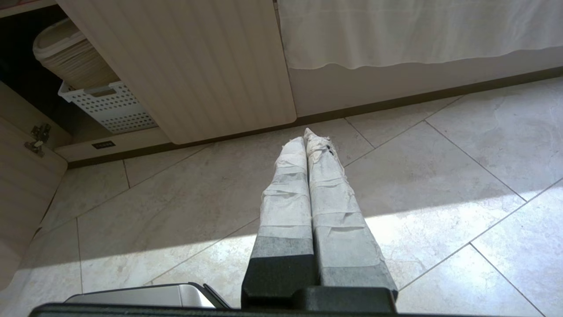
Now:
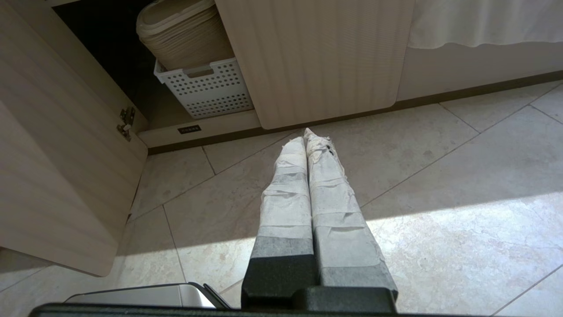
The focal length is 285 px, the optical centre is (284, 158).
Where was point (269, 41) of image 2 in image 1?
[149, 66]
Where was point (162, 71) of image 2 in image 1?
[68, 90]
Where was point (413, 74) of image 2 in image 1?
[306, 92]
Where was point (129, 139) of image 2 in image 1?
[41, 155]
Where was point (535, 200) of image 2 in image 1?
[409, 215]
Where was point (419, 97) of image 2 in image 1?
[322, 112]
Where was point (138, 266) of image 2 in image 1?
[42, 278]
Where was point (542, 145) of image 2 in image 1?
[427, 161]
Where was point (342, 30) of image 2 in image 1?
[217, 54]
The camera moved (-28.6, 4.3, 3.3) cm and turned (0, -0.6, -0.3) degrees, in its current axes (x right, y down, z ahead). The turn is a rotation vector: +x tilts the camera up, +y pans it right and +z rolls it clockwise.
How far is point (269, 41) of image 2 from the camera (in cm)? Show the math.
In image 1: (149, 66)
Lens distortion: small
With the camera's turn undone = (149, 66) rotated by (0, 0.6, 0.3) degrees = (153, 66)
Parallax in x = 153 - 269 = -116 px
Pixels from centre = 153 - 284 = -131 px
Depth = (focal length * move right - pixels from centre * move ahead) / parallax = (285 * (-28.6) - (-131) * 3.3) / (-116) = (-8151 - (-432.3)) / (-116) = -7718.7 / (-116) = 66.5 cm
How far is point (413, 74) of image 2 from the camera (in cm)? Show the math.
In image 1: (306, 92)
Lens distortion: small
With the camera's turn undone = (306, 92) rotated by (0, 0.6, 0.3) degrees = (309, 92)
Parallax in x = 309 - 413 = -104 px
Pixels from centre = 309 - 284 = 25 px
Depth = (focal length * move right - pixels from centre * move ahead) / parallax = (285 * (-28.6) - 25 * 3.3) / (-104) = (-8151 - 82.5) / (-104) = -8233.5 / (-104) = 79.2 cm
